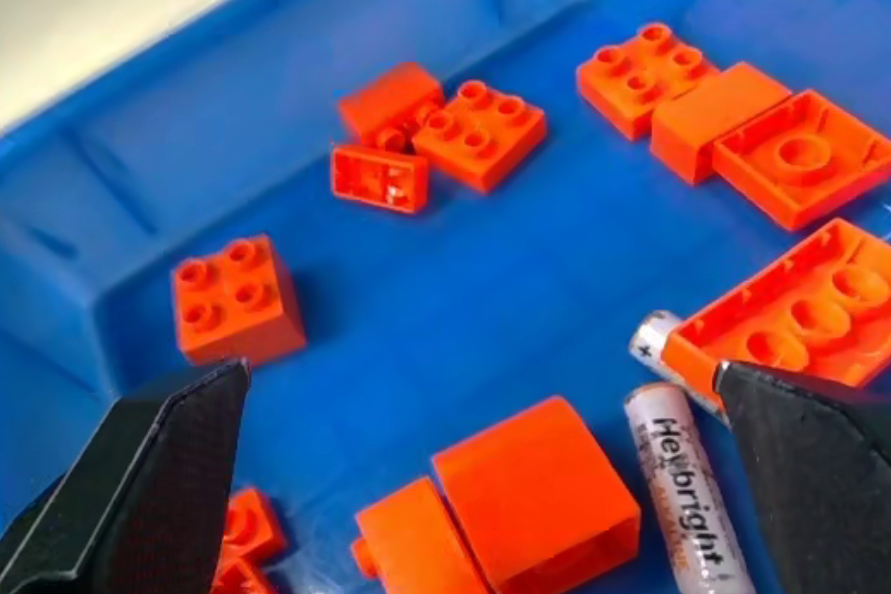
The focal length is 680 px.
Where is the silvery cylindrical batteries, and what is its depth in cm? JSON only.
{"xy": [683, 496], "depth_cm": 14.4}
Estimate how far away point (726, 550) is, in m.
0.137
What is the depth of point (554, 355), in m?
0.178
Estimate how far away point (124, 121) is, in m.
0.203
